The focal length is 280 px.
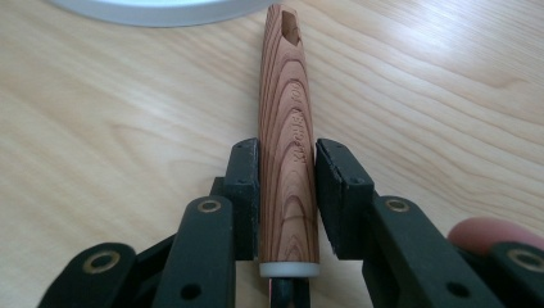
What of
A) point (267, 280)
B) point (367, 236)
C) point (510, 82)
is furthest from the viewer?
point (510, 82)

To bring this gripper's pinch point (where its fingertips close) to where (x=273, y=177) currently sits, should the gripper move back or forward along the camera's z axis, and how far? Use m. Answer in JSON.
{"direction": "back", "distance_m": 0.026}

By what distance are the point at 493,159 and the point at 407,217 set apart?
0.092 meters

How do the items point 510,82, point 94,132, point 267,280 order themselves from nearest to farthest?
point 267,280 < point 94,132 < point 510,82

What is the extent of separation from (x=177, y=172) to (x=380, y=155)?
86mm

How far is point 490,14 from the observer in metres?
0.160

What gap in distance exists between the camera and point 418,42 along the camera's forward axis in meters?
0.148

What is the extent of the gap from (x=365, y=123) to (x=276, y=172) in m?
0.061

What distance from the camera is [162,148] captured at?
117mm

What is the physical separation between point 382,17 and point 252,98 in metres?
0.090

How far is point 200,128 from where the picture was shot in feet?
0.398

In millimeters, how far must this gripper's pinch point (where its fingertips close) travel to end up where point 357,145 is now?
33

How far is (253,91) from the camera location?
0.427ft

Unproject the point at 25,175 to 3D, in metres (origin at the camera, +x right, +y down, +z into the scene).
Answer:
(-0.097, 0.008, 0.109)

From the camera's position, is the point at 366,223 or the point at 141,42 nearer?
the point at 366,223

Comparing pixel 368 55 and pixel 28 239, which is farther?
pixel 368 55

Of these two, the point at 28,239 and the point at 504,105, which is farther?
the point at 504,105

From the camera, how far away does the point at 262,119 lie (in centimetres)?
9.9

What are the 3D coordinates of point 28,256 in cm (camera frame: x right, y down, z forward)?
(-8.6, 3.6, 9.9)

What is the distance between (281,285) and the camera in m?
0.075

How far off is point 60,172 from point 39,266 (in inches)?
1.37

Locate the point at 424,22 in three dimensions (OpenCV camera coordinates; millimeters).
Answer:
(85, -73, 154)

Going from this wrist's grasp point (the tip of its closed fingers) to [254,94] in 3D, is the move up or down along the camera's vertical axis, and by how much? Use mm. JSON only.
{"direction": "up", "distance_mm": 34}

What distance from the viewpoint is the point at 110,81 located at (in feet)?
0.419

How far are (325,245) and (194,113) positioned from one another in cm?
7.8

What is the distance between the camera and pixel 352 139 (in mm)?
124

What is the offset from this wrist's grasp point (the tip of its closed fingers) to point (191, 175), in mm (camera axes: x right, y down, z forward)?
(-41, 2, 1)
